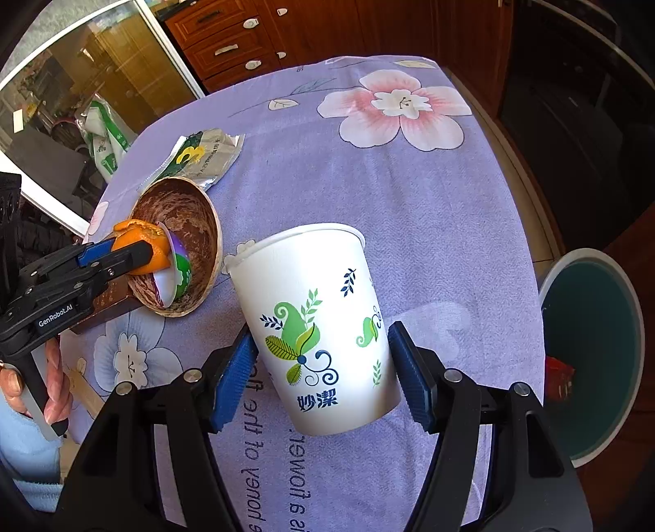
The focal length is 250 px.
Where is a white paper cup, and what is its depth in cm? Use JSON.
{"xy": [303, 285], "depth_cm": 9.0}
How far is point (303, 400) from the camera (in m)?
0.09
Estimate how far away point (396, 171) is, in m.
0.18
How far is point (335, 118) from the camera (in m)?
0.22
